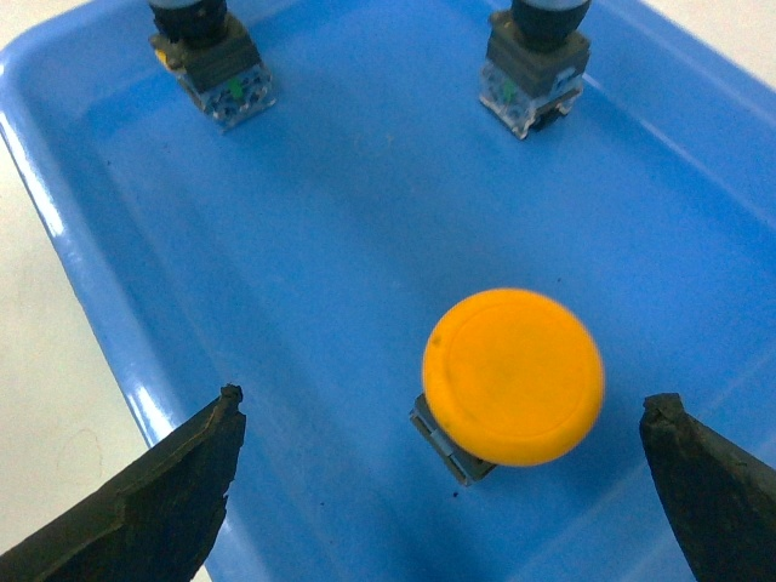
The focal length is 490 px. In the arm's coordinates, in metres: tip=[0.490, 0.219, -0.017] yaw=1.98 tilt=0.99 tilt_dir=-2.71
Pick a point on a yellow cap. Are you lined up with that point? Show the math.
Yellow cap: at (512, 377)
Spot straight below the gripper: (436, 412)
Gap right in the picture ≈ 0.016 m
Gap up in the picture ≈ 0.006 m
Picture right, in the arm's axes = (cos(yaw), sin(yaw)) = (cos(1.98), sin(1.98)) = (-0.398, 0.917)
Picture up, in the arm's axes = (-sin(yaw), cos(yaw)) = (-0.917, -0.398)
Move = gap right × picture right + gap up × picture up = 0.016 × (-0.398, 0.917) + 0.006 × (-0.917, -0.398) = (-0.012, 0.012) m
Goal = tip + move = (0.490, 0.219) + (-0.012, 0.012) = (0.478, 0.231) m
Distance to move = √((-0.012)² + 0.012²) = 0.017 m
Lined up (within 0.02 m)? 0.017 < 0.02, so yes
